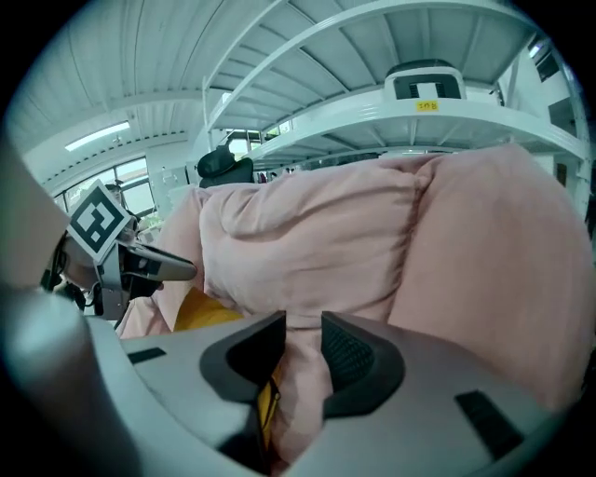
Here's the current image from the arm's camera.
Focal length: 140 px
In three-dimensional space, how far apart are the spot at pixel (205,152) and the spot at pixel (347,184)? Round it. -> 473 centimeters
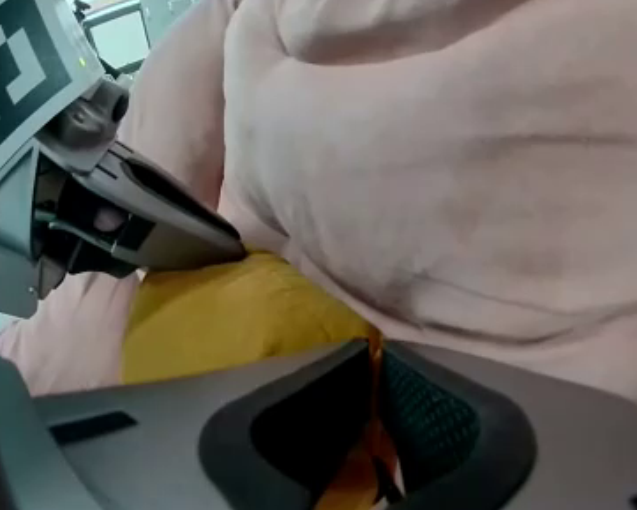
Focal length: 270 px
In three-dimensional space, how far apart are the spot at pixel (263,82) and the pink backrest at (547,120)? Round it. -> 15 centimeters
